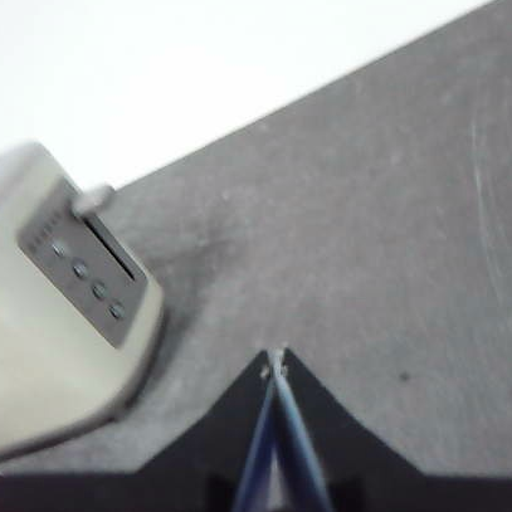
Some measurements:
The sideways correction needed to align the end effector with the toaster is 6 in left.
The button at x=118, y=312 sits 13 in from the gripper's fingertips.
Ignoring sideways offset, the toaster is ahead of the fingertips along the gripper's axis by 8 in.
